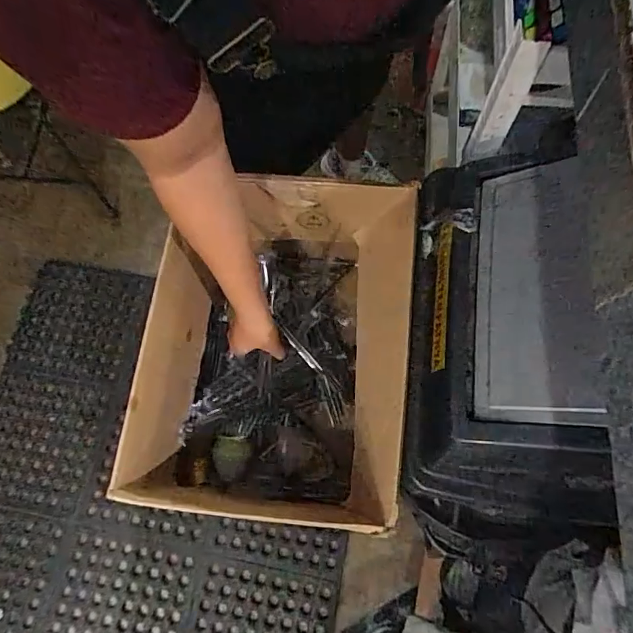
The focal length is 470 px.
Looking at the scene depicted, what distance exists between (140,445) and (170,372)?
94 mm

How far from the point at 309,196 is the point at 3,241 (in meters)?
1.201

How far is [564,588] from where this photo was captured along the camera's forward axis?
699 mm

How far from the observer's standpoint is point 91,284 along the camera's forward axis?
51.60 inches

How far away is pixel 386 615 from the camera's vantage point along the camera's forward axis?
1.018 meters

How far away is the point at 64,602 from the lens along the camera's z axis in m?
1.054

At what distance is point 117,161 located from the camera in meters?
1.339

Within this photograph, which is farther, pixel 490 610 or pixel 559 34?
pixel 490 610

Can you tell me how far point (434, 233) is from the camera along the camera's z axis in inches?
26.30

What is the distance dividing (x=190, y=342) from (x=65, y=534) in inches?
30.71

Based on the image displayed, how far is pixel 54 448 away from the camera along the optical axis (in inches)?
45.90

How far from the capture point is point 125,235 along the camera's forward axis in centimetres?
134.6

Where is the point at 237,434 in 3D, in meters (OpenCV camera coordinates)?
(-0.113, 0.169, 0.681)

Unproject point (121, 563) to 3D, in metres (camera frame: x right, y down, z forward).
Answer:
(-0.444, 0.564, 1.078)

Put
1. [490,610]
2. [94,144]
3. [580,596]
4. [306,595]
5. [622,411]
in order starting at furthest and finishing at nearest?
[94,144]
[306,595]
[490,610]
[580,596]
[622,411]

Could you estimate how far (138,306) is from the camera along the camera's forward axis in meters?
1.308

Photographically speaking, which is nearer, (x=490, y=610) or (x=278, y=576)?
(x=490, y=610)

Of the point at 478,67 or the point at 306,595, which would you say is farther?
the point at 306,595

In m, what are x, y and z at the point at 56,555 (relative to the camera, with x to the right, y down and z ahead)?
(-0.596, 0.548, 1.084)

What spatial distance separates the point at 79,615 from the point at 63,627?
0.134 ft

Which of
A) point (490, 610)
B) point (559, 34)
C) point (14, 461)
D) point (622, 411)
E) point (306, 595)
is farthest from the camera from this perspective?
point (14, 461)

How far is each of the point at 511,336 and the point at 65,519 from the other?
1092 millimetres

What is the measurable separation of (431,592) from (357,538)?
20.8 cm
